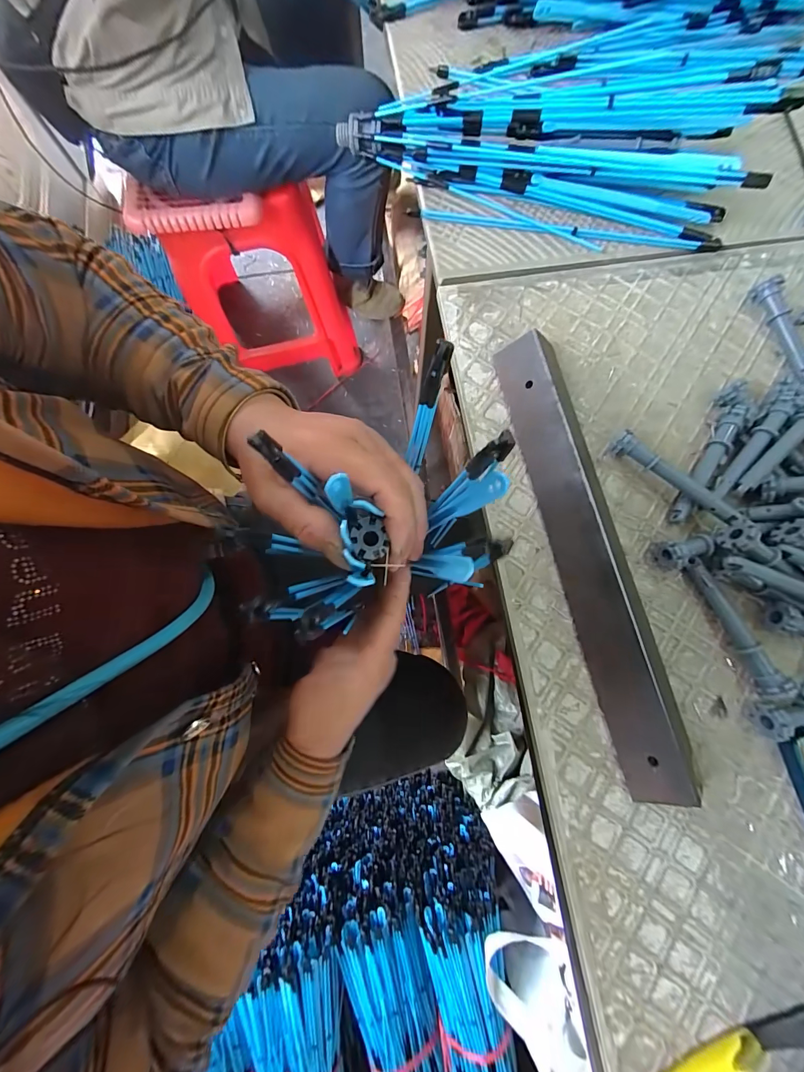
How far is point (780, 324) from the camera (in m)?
0.289
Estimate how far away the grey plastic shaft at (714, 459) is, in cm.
27.4
